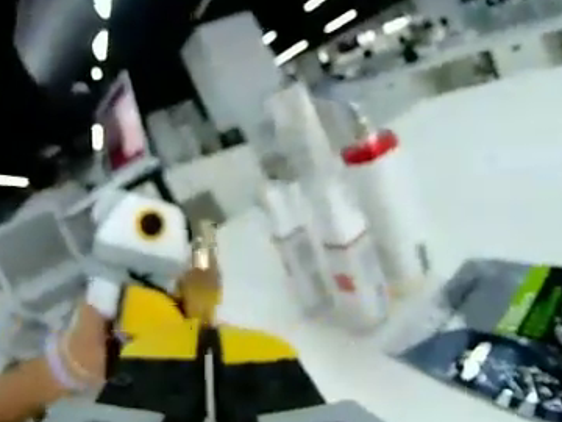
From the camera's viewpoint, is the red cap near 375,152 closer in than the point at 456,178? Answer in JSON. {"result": true}
